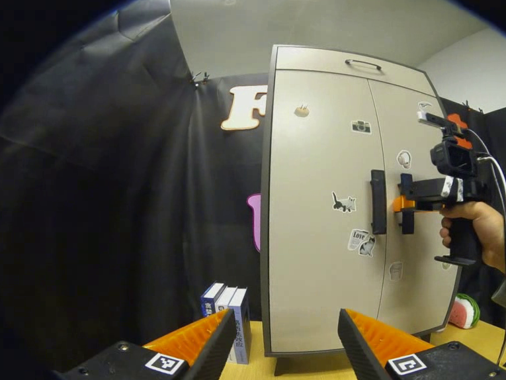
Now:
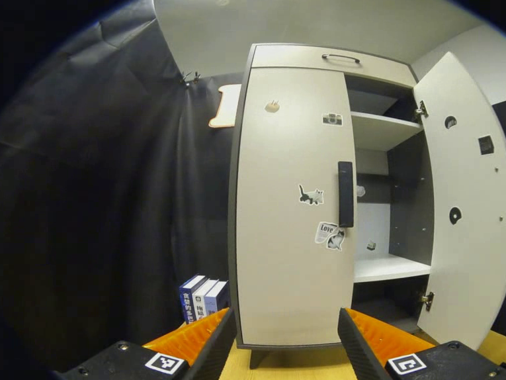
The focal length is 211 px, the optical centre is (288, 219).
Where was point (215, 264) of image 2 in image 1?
[228, 272]
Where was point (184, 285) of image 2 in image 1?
[205, 294]
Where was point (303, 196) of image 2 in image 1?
[337, 204]
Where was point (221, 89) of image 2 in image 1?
[233, 91]
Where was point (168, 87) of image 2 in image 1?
[178, 86]
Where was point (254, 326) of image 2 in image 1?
[282, 333]
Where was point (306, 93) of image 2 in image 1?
[334, 98]
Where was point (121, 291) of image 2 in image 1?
[132, 300]
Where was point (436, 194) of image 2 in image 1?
hidden
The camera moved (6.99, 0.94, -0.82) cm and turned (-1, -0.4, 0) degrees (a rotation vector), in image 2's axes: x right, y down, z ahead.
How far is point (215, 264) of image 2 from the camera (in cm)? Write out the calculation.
Same point in image 1: (228, 272)
Lens distortion: too large to triangulate
Depth by eye ~ 86.0 cm
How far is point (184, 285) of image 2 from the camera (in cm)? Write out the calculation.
Same point in image 1: (205, 294)
Lens distortion: too large to triangulate
Depth by eye ~ 52.2 cm
